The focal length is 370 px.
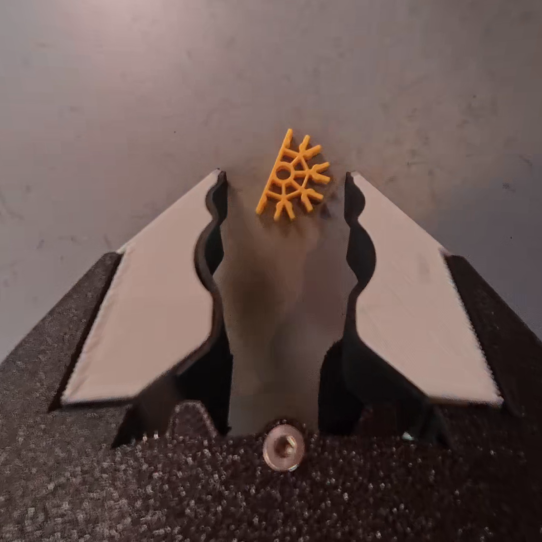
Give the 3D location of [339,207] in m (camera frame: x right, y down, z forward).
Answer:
(0.030, -0.028, 0.150)

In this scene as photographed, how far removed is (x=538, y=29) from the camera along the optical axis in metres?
0.145

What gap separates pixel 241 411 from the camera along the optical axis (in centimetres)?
15.1

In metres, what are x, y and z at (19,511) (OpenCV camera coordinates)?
(-0.033, 0.031, 0.056)

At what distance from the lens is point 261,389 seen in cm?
15.0

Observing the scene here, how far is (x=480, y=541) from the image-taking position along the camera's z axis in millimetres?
48

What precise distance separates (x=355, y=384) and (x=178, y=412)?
36 millimetres

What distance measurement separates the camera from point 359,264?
109mm

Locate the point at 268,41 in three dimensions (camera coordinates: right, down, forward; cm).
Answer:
(0.0, -10.5, 15.2)

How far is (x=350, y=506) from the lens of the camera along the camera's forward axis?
5.1 cm

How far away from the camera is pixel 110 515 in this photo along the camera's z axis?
52 mm

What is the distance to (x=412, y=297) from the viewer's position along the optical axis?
0.082 m

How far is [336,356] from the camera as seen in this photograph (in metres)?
0.149
